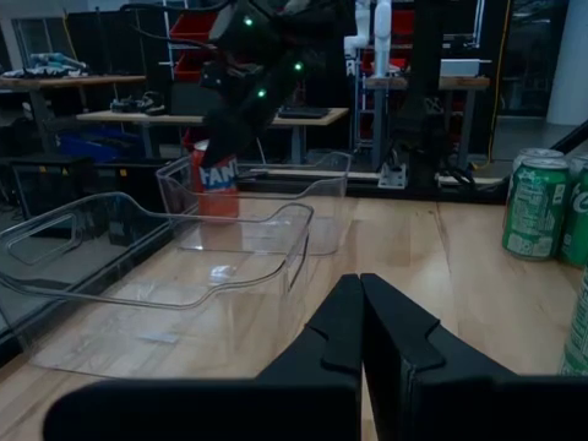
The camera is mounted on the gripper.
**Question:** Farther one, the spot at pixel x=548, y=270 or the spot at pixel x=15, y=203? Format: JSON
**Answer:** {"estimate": "spot at pixel x=15, y=203"}

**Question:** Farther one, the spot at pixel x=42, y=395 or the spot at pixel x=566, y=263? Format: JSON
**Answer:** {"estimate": "spot at pixel x=566, y=263"}

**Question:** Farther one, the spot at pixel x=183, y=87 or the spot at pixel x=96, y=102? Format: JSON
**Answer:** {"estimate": "spot at pixel x=96, y=102"}

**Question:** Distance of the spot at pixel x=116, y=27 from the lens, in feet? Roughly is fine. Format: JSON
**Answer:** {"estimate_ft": 14}

